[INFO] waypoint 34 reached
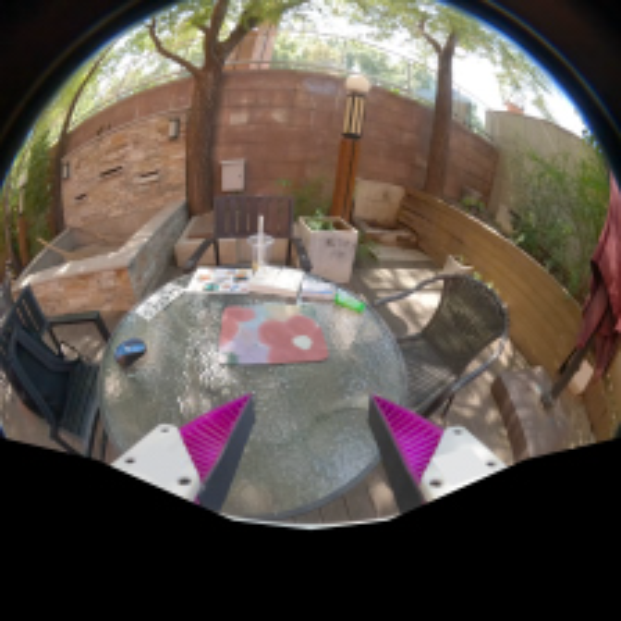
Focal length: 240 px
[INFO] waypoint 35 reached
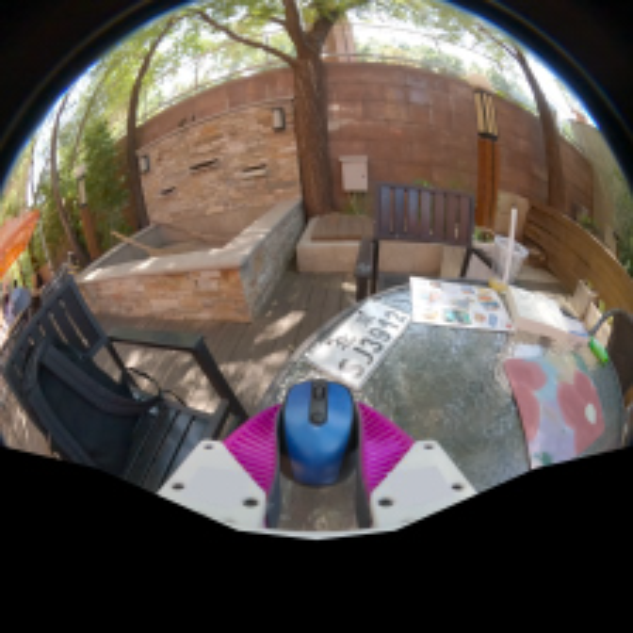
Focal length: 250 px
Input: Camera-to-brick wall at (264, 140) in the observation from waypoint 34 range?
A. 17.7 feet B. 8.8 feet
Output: B
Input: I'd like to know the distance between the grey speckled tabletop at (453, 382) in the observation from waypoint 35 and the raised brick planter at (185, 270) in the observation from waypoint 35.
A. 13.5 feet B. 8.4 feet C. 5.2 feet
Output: C
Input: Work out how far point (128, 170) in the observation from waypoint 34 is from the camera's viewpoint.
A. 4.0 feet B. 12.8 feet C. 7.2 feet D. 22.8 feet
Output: C
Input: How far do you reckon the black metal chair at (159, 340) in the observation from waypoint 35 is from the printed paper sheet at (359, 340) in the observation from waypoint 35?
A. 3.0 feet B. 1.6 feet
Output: B
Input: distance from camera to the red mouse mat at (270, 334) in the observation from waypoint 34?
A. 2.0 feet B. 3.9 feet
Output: A
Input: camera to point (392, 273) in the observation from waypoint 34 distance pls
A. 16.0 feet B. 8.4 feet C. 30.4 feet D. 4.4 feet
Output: B
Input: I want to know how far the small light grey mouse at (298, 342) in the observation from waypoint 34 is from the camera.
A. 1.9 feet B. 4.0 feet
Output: A
